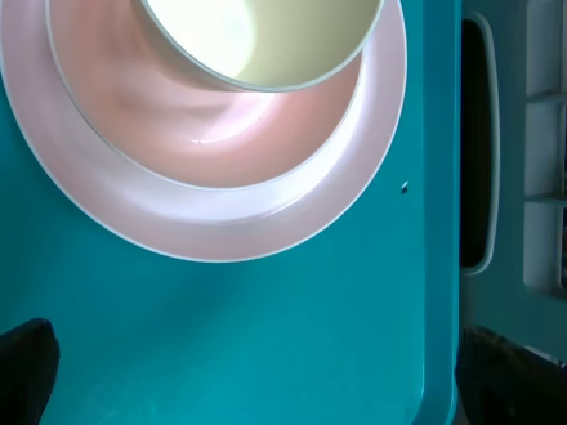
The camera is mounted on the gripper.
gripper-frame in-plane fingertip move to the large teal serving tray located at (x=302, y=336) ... Right: 26 millimetres, down: 109 millimetres.
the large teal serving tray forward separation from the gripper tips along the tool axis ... 111 millimetres.
